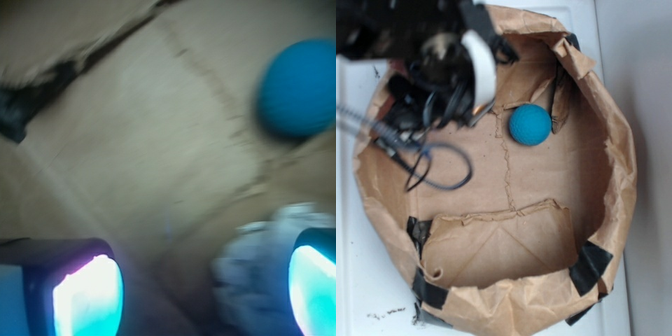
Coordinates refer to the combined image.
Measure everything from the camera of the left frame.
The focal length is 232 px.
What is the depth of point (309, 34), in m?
0.118
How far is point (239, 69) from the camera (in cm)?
12.1
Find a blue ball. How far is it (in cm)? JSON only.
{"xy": [307, 86], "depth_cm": 8.8}
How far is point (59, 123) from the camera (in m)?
0.120
